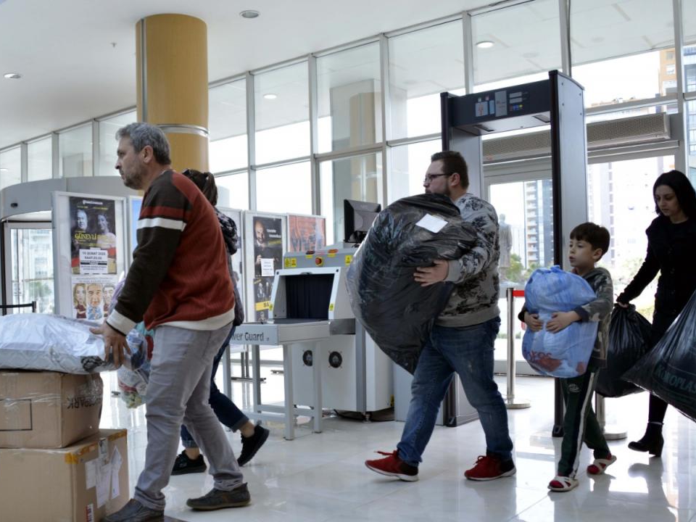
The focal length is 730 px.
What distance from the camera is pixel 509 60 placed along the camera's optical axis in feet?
23.5

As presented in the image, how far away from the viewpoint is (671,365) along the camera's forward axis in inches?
122

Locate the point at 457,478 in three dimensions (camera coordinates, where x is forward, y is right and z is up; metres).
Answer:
(3.11, 0.46, -0.92)

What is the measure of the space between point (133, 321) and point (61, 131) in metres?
10.1

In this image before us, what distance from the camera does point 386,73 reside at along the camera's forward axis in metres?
7.82

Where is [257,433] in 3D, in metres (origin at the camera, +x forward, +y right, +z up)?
(3.28, -0.41, -0.77)

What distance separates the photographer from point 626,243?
20.8 ft

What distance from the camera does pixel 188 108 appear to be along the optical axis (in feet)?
21.2

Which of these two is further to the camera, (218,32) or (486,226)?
(218,32)

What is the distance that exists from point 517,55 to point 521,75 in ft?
0.64

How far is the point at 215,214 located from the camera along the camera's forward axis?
2622mm

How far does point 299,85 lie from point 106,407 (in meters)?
4.69

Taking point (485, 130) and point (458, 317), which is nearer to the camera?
point (458, 317)

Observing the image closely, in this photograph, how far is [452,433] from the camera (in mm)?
4069

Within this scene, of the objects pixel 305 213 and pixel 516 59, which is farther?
pixel 305 213

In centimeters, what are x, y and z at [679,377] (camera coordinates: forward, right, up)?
(305, 135, -47)

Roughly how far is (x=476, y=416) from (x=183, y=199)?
274 centimetres

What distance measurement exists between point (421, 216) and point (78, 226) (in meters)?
3.55

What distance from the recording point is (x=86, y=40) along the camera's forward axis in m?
7.32

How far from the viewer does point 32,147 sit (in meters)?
12.0

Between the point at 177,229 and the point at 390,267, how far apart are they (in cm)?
84

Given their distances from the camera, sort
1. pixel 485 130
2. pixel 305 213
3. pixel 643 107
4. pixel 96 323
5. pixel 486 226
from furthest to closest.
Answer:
pixel 305 213
pixel 643 107
pixel 485 130
pixel 486 226
pixel 96 323

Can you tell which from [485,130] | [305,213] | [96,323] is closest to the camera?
[96,323]
